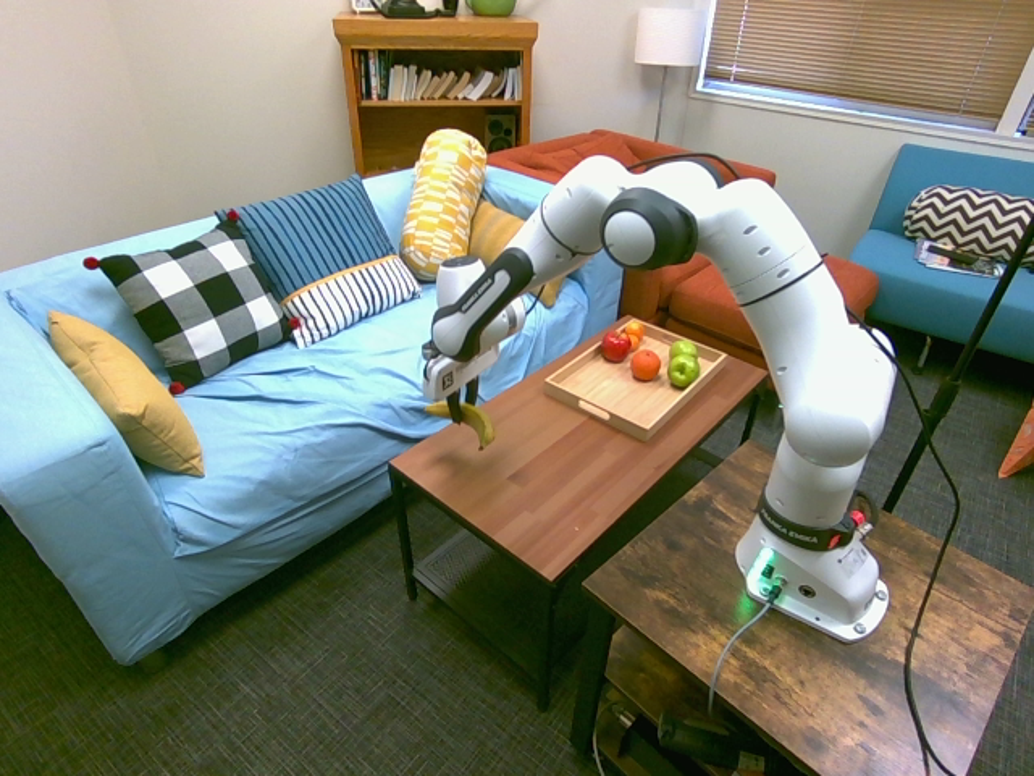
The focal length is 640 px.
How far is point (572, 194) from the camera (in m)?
0.895
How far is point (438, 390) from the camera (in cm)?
120.4
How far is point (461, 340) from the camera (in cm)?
105.2
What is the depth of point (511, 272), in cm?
96.5
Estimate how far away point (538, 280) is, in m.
0.969
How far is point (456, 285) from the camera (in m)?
1.134
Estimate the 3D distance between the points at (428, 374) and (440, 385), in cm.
3.2
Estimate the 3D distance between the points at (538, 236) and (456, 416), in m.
0.487
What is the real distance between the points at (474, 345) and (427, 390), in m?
0.201
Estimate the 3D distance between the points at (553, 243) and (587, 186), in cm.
9.8
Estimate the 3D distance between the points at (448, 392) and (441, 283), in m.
0.212
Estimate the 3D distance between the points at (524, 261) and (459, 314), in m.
0.155
